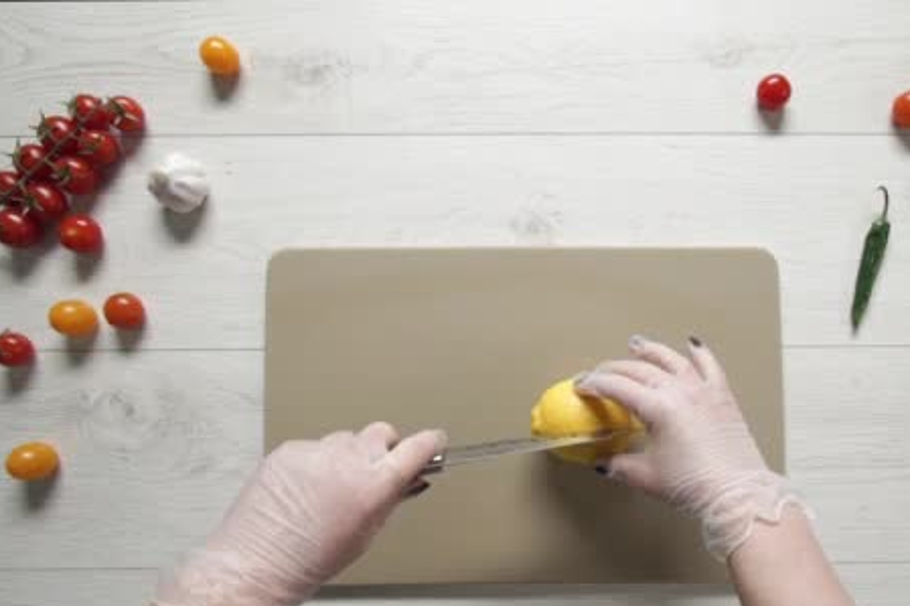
the green chili pepper at x=870, y=262, width
Give it in cm. 1.4cm
length the green chili pepper at x=870, y=262 please
Give it in cm. 10.6cm
Which one is closer to the lens, the yellow lemon or the green chili pepper at x=870, y=262, in this image? the yellow lemon
